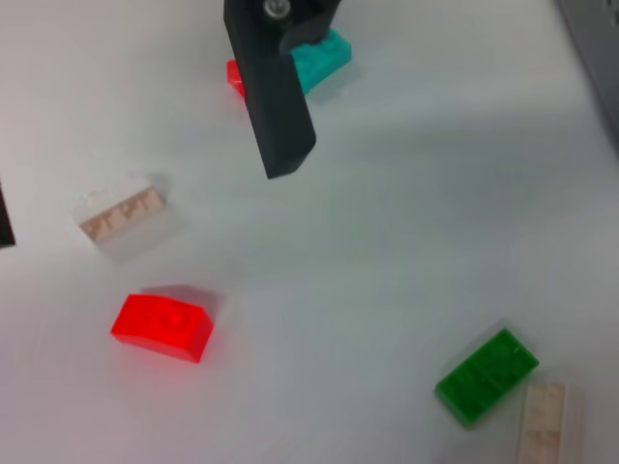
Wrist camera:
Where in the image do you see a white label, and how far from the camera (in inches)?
no white label in this image
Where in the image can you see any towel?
towel not found
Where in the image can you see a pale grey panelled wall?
not visible
